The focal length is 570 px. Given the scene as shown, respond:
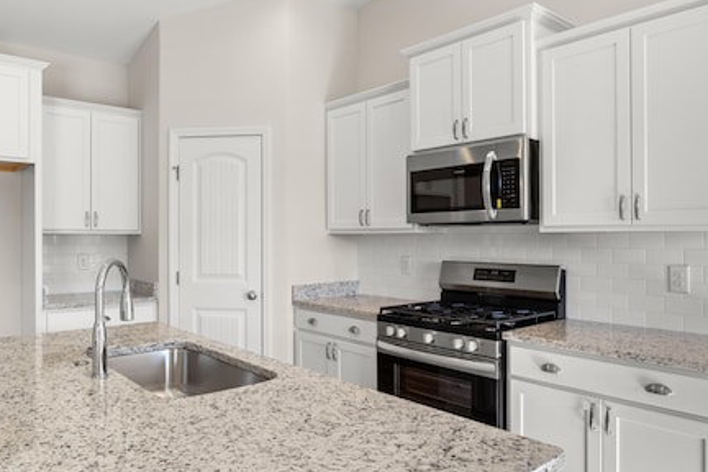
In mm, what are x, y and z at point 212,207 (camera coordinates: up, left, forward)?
(195, 968, 3812)

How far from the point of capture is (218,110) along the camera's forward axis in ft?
12.5

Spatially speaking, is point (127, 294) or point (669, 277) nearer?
point (127, 294)

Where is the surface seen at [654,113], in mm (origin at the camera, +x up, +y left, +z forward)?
(494, -1203, 2462)

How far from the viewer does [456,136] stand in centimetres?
305

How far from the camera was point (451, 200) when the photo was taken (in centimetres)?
308

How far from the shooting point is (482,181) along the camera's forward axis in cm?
287

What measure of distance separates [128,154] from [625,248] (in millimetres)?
3214

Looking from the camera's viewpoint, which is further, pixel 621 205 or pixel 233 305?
pixel 233 305

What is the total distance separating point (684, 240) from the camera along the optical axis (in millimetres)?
2685

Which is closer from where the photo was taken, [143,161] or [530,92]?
[530,92]

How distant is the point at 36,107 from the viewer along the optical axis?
3.33 meters

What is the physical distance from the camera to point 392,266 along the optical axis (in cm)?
398

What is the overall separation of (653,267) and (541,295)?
54 cm

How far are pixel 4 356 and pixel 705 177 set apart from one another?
265 centimetres

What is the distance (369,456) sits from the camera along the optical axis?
110 centimetres

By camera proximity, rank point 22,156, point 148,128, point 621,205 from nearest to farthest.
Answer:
point 621,205
point 22,156
point 148,128

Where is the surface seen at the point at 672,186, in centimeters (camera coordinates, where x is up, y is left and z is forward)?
(20, -125, 242)

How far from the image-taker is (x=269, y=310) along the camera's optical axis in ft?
12.2

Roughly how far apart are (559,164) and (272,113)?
1863 mm

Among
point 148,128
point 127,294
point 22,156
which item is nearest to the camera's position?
point 127,294

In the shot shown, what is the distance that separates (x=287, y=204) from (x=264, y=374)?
7.03ft

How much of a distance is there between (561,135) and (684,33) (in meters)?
0.59
